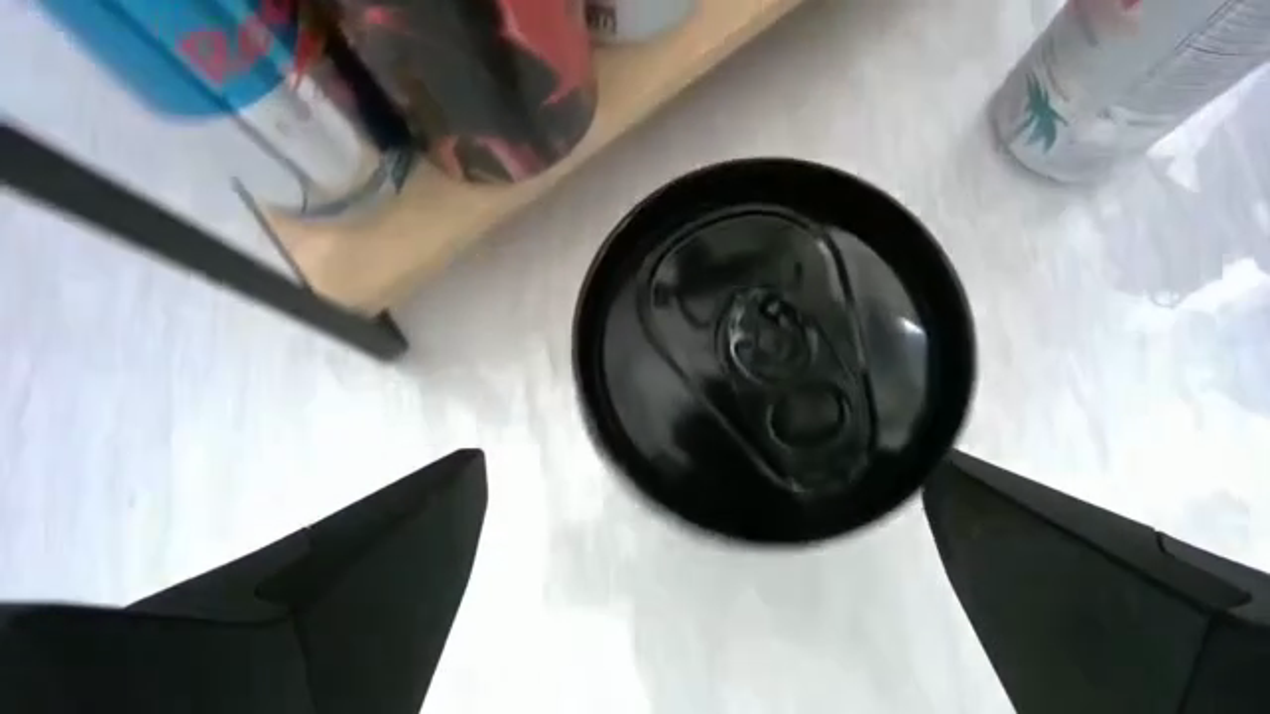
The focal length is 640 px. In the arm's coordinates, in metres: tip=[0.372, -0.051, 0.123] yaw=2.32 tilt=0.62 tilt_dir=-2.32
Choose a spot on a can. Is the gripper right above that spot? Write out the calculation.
Can: at (1132, 60)
Spot straight below the gripper: (700, 474)
Offset right in the image ≈ 0.136 m
Offset up in the image ≈ 0.129 m
Image right, in the arm's axes = (cos(yaw), sin(yaw)) = (cos(2.32), sin(2.32)) = (-0.681, 0.732)
Image up, in the arm's axes = (-sin(yaw), cos(yaw)) = (-0.732, -0.681)
Move = offset right × image right + offset up × image up = 0.136 × (-0.681, 0.732) + 0.129 × (-0.732, -0.681) = (-0.187, 0.012) m
Goal = tip + move = (0.372, -0.051) + (-0.187, 0.012) = (0.185, -0.039) m
Distance to move = √((-0.187)² + 0.012²) = 0.187 m
Lined up (within 0.02 m)? 0.187 ≥ 0.02, so no
